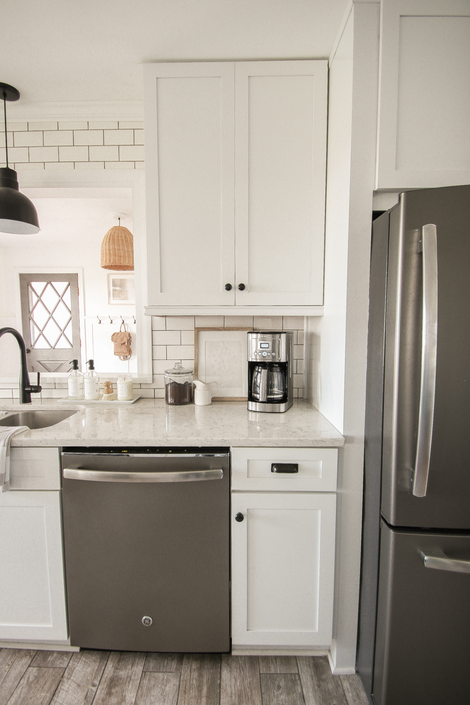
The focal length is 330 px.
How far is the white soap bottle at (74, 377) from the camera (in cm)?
183.6
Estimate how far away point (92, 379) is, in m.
1.813
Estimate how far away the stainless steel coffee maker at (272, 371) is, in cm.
158.6
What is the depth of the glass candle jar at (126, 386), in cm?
180.8
